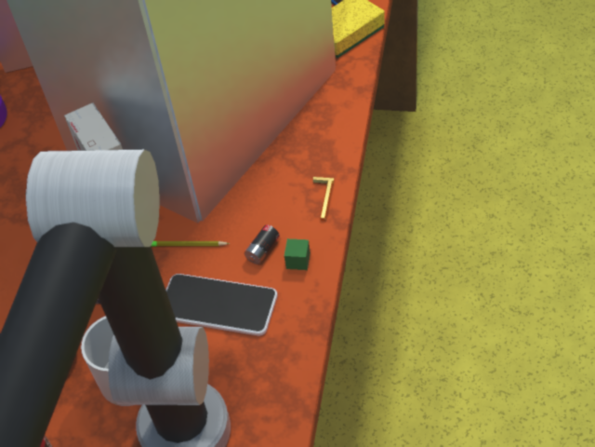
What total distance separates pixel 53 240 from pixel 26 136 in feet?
2.48

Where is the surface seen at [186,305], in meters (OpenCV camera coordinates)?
(-0.144, 0.106, 1.208)

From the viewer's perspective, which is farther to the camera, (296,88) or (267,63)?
(296,88)

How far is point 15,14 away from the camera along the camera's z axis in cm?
118.4

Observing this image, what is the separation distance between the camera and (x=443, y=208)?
214.3 centimetres

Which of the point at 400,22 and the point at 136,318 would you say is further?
the point at 400,22

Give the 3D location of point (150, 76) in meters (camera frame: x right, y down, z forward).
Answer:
(-0.175, -0.174, 1.107)

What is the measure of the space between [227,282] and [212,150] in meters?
0.18

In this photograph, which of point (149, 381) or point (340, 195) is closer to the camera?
point (149, 381)

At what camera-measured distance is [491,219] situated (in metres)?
2.11

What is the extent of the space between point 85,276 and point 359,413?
1171mm

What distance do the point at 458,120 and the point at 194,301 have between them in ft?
4.19

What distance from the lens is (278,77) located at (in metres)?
1.33

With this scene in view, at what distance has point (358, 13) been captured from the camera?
4.964ft

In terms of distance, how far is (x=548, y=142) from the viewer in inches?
88.33

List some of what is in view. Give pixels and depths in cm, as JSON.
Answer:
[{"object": "sponge", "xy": [354, 23], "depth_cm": 149.7}, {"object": "battery", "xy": [261, 244], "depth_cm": 124.0}]

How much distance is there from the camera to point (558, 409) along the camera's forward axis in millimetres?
1800

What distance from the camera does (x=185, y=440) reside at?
1055mm
